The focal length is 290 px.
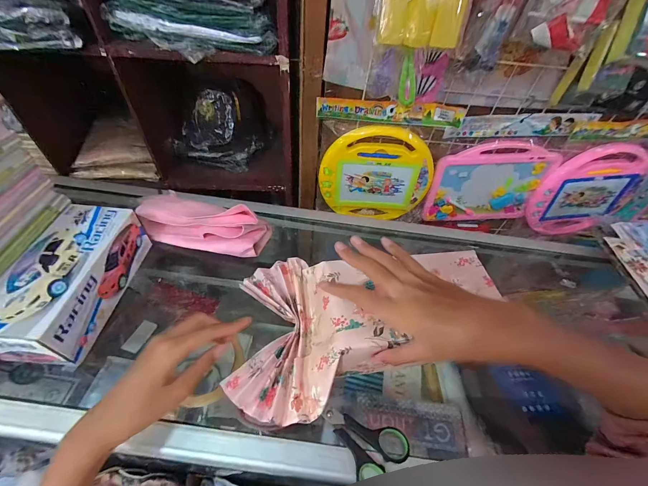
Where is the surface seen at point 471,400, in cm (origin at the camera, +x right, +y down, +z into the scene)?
(24.6, 26.4, 47.9)

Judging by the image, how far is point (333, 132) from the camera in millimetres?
659

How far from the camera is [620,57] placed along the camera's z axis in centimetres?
45.8

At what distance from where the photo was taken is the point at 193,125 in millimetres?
755

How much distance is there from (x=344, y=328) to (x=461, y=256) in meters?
0.186

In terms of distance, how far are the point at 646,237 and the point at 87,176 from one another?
1.232m

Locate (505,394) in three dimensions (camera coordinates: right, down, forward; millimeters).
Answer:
(280, 233, 442)

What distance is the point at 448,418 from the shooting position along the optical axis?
1.481ft

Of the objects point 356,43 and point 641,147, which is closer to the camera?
point 356,43

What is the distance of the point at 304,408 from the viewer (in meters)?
0.300

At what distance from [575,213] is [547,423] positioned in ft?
2.273

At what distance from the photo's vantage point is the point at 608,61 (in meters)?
0.475

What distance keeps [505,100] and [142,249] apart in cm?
74.3

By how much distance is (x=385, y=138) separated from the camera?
65.8 cm

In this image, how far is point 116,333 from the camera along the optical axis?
1.858 ft

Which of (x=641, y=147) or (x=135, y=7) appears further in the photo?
(x=641, y=147)

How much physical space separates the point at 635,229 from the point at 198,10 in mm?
873

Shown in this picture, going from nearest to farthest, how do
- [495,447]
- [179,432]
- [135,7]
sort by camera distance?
1. [179,432]
2. [495,447]
3. [135,7]

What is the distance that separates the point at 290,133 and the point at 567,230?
870mm

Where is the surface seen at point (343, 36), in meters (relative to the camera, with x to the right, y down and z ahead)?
(0.035, -0.374, 0.518)

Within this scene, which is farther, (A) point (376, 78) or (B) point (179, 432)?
(A) point (376, 78)

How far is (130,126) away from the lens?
731 mm

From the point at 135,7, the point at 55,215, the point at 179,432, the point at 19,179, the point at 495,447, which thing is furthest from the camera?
the point at 135,7
